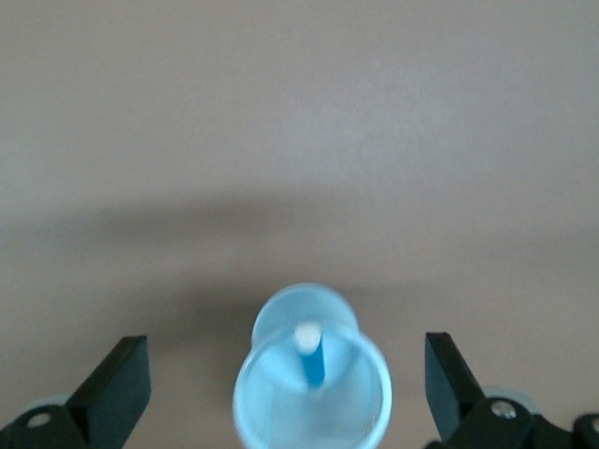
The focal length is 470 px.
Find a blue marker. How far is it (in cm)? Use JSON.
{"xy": [308, 335], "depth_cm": 26.0}
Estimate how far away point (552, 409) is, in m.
0.374
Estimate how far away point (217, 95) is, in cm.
36.1
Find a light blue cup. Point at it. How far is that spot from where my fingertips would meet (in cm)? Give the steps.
Where the fingertips would meet: pixel (287, 343), depth ≈ 16.4 cm
Light blue cup: pixel (313, 382), depth ≈ 34.5 cm
Ahead = object depth − fingertip depth = 34.5 − 16.4 = 18.1 cm
Right of the fingertips ≈ 0.7 cm
Down from the fingertips ≈ 9.5 cm
Straight-line distance = √(ahead² + right² + down²) = √(18.1² + 0.7² + 9.5²) = 20.5 cm
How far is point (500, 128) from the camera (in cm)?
36.9
